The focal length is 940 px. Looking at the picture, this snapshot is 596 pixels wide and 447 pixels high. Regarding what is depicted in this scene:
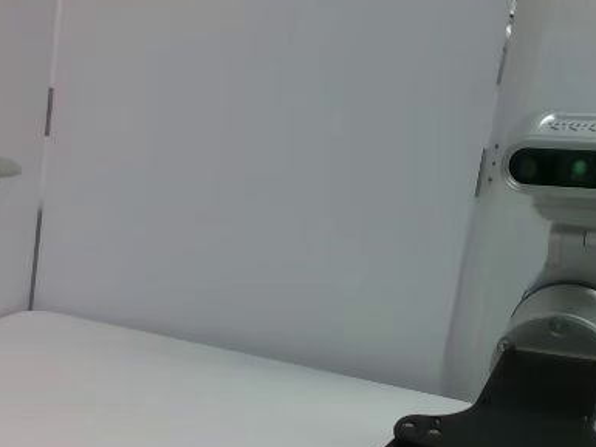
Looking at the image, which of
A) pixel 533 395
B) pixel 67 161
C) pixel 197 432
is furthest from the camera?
pixel 67 161

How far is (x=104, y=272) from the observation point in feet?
2.940

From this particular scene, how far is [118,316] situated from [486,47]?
418 millimetres

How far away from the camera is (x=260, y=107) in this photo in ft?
2.809

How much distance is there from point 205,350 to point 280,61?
0.880 feet

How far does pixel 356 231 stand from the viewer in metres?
0.856

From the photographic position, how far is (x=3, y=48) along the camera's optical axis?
80.2 centimetres

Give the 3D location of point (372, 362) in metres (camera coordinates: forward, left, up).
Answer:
(0.866, -0.069, -0.129)

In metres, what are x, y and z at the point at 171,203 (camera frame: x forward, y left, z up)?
(0.878, 0.117, 0.018)

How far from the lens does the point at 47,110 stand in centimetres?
88.3

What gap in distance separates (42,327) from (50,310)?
5.8 centimetres

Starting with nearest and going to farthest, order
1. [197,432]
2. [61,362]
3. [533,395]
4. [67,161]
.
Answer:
[533,395] → [197,432] → [61,362] → [67,161]

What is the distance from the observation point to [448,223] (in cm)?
84.4

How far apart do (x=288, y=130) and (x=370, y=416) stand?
273 mm

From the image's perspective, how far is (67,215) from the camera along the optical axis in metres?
0.895

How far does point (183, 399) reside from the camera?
2.332 feet

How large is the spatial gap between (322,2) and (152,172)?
0.710 feet

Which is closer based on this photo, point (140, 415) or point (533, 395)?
point (533, 395)

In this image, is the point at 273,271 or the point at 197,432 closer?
the point at 197,432

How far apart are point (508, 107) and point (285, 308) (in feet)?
0.889

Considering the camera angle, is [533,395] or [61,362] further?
[61,362]

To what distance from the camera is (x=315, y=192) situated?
85.7cm

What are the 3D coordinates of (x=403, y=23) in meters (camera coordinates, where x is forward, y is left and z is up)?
(0.831, -0.091, 0.173)
